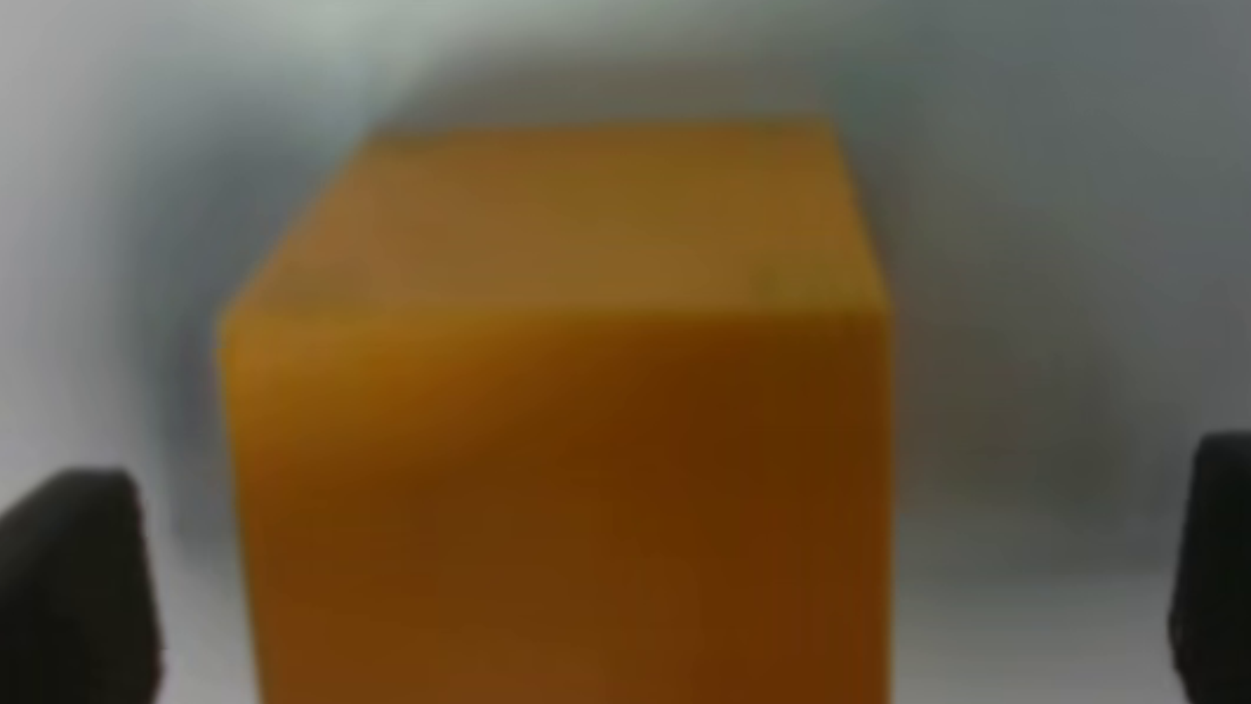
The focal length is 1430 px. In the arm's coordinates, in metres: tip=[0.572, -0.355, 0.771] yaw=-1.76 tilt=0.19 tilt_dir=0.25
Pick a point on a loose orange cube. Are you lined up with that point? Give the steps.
Loose orange cube: pixel (552, 422)
Spot straight below the gripper: (633, 518)
Gap right in the image ~ -0.004 m
Gap up in the image ~ 0.023 m
Image right, in the arm's axes = (cos(yaw), sin(yaw)) = (cos(-1.76), sin(-1.76)) = (-0.188, -0.982)
Image up, in the arm's axes = (-sin(yaw), cos(yaw)) = (0.982, -0.188)
Move = gap right * image right + gap up * image up = -0.004 * (-0.188, -0.982) + 0.023 * (0.982, -0.188) = (0.023, 0.000) m
Goal = tip + move = (0.572, -0.355) + (0.023, 0.000) = (0.595, -0.355) m
Distance to move = sqrt(0.023**2 + 0.000**2) = 0.023 m
Lined up (within 0.02 m)? 0.023 >= 0.02, so no
